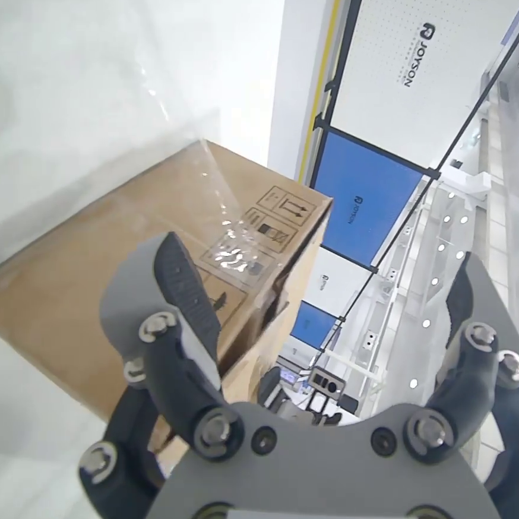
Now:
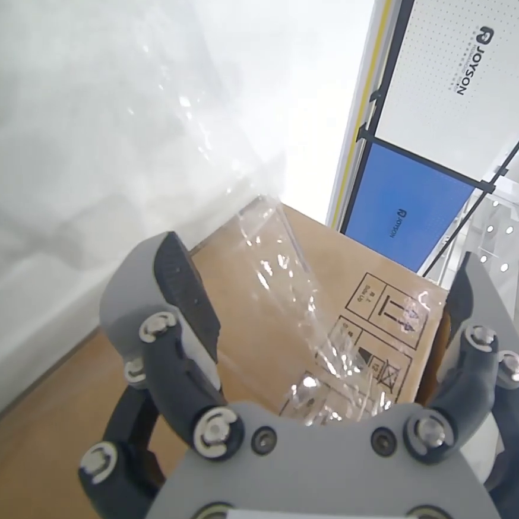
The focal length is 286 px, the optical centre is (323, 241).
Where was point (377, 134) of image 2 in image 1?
[333, 123]
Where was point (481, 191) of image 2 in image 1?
[428, 178]
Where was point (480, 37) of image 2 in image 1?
[423, 32]
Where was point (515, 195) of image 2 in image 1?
[468, 186]
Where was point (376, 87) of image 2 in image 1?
[330, 78]
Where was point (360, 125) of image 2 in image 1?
[316, 114]
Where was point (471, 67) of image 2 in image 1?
[416, 61]
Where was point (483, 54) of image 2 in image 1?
[426, 49]
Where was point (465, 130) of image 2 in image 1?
[413, 121]
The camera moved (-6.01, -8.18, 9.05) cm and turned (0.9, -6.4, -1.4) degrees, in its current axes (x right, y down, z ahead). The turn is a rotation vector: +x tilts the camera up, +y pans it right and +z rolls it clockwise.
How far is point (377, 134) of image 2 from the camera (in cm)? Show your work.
Same point in image 1: (333, 123)
Lens distortion: small
Corrected for the turn = (333, 123) rotated by (-0.9, 6.4, 1.4) degrees = (368, 128)
Parallax in x = 368 - 377 = -9 px, too small to triangulate
Depth ~ 238.9 cm
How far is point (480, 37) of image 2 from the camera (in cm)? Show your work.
Same point in image 1: (423, 32)
Lens distortion: too large to triangulate
Depth ~ 165.6 cm
